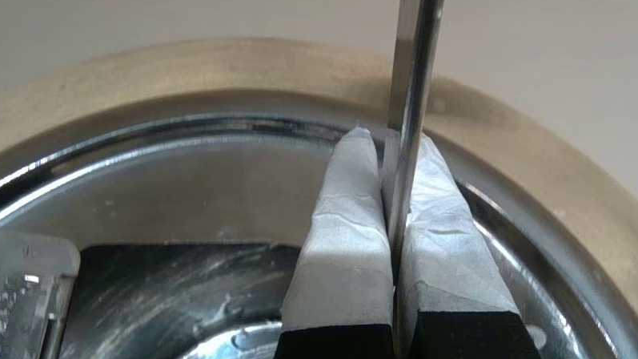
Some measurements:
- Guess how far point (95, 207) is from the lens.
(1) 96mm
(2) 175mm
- 2
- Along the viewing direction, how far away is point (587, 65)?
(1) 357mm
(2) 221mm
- 2
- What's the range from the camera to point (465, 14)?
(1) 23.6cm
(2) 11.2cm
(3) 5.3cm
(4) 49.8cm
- 1
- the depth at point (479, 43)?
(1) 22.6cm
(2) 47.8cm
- 1
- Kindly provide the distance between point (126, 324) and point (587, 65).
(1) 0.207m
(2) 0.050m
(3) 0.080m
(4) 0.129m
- 1
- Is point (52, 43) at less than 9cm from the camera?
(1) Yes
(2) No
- 2
